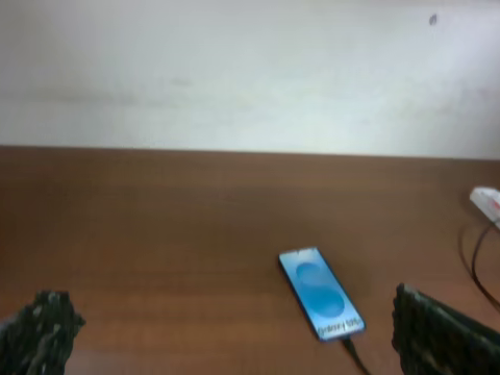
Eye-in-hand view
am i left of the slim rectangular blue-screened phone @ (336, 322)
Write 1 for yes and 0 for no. 1
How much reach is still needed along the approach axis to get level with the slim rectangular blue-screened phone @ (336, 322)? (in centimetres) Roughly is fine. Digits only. 27
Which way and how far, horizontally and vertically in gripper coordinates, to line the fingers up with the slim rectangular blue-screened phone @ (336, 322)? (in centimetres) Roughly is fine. right by 14; down by 31
